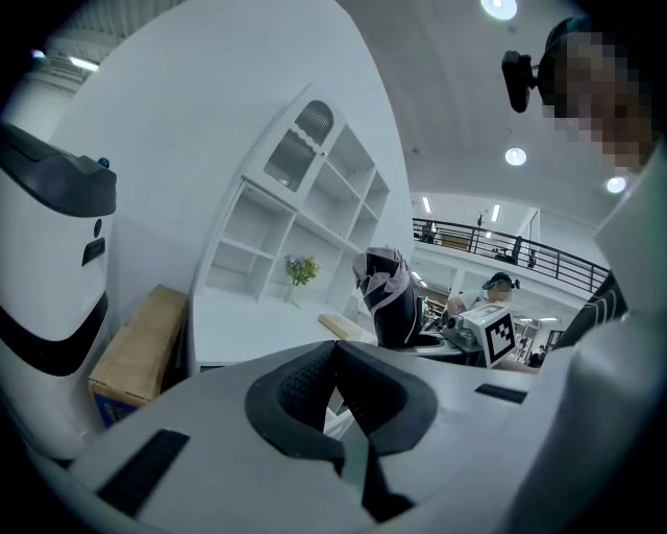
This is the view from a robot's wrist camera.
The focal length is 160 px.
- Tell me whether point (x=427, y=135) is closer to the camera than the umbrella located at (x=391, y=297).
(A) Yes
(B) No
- (B)
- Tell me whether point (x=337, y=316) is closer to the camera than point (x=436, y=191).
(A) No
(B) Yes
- (B)
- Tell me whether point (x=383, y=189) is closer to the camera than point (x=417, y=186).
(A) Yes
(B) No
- (A)
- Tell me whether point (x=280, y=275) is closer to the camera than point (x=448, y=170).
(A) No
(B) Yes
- (B)
